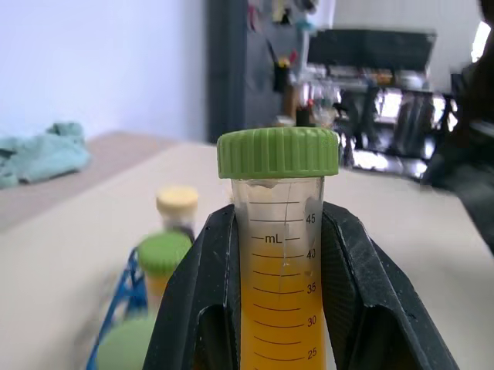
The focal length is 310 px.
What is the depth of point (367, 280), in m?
0.06
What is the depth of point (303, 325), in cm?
8.6
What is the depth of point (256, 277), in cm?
8.5
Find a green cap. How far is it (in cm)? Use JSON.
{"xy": [276, 152], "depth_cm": 7.4}
